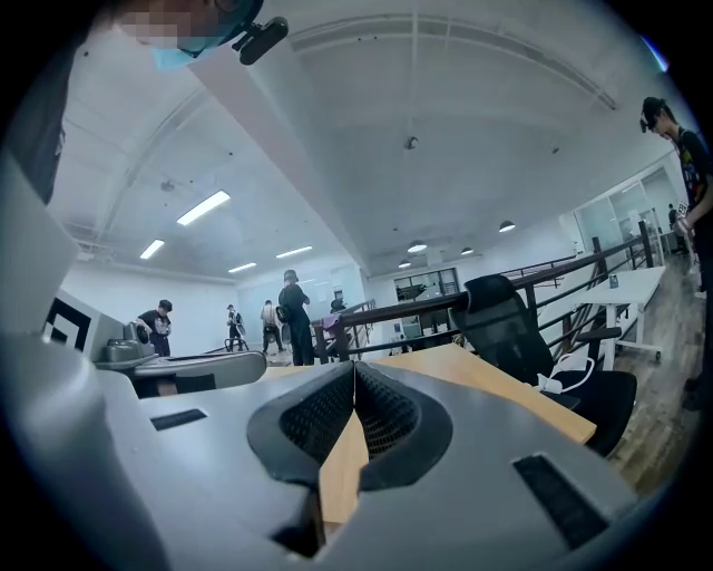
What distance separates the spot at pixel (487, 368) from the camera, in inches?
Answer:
About 19.6 in
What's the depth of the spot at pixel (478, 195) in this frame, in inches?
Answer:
About 146.6 in
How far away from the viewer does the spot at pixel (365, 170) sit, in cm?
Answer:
About 280.6 cm
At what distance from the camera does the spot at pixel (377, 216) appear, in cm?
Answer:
About 440.2 cm
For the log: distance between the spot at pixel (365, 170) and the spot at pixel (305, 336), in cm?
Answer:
About 302.6 cm
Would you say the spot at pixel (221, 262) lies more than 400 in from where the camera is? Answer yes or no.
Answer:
No
